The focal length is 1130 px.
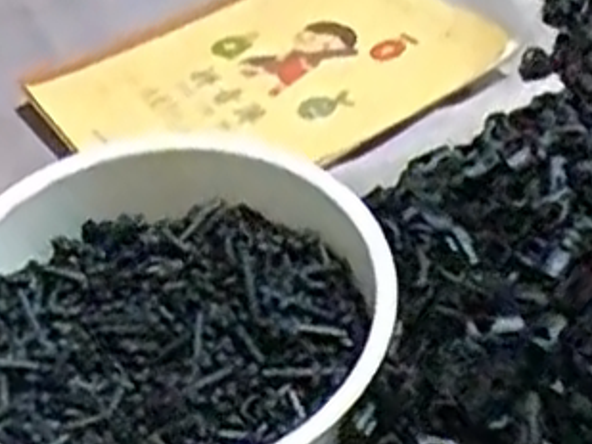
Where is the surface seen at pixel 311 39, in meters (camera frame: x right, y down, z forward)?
(0.008, -0.094, 0.581)

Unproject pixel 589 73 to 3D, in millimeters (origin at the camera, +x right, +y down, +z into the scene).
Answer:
(128, -65, 495)

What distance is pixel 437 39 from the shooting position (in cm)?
57.5

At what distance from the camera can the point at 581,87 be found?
490 mm

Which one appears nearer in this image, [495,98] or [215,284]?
[215,284]

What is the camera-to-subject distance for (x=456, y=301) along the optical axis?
39.9cm

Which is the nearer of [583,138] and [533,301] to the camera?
[533,301]

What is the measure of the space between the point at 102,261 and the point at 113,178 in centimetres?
3.3

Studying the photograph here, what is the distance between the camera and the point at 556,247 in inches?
16.03

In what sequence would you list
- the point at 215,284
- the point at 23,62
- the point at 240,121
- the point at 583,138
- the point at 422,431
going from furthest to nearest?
the point at 23,62, the point at 240,121, the point at 583,138, the point at 215,284, the point at 422,431

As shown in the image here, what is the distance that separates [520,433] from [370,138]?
0.196 m

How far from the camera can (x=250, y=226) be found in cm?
44.0

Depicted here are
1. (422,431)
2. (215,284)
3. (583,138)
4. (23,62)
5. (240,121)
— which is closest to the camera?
(422,431)

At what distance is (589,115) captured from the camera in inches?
18.79

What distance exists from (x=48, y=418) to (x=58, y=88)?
22.2 cm

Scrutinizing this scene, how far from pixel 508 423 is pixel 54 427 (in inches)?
6.03

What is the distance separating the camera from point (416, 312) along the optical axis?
0.402m

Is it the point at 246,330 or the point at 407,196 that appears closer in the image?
the point at 246,330

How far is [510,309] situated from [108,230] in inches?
6.32

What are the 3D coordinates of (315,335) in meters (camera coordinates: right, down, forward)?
(0.007, 0.041, 0.410)

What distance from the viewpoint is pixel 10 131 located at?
59.9 centimetres

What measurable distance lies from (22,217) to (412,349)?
0.517ft

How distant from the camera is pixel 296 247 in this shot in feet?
1.422
